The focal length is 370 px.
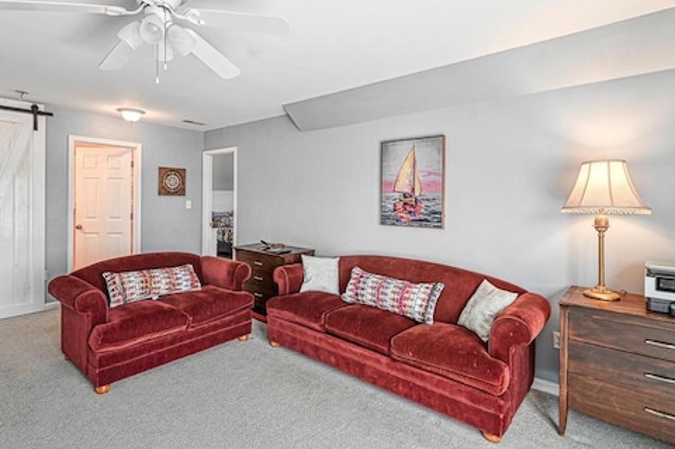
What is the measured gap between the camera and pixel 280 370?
118 inches

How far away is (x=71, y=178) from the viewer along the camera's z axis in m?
4.17

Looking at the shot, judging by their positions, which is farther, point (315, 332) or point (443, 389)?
point (315, 332)

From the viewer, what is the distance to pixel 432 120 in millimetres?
3423

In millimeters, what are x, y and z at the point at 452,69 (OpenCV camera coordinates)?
(870, -1211, 2918)

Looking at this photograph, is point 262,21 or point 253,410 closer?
point 262,21

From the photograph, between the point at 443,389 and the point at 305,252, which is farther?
the point at 305,252

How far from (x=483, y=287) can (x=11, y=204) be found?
480cm

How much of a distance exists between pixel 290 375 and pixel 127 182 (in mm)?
3618

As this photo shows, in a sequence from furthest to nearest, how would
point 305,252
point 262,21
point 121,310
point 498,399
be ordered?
point 305,252, point 121,310, point 498,399, point 262,21

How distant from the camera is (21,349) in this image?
120 inches

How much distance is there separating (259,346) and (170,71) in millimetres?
2563

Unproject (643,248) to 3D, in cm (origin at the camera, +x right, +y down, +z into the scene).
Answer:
(195, 14, 265)

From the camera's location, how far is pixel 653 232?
262cm

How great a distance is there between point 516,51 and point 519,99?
0.48 meters

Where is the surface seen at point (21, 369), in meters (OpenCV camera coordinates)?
(-2.48, 1.13, 2.73)

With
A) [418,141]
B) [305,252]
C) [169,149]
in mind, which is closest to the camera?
[418,141]

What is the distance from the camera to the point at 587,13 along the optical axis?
2.12 m

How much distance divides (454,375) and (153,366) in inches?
86.2

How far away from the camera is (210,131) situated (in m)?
5.53

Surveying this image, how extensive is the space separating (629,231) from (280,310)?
2.62 metres

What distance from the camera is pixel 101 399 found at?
95.8 inches

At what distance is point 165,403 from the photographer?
8.00ft
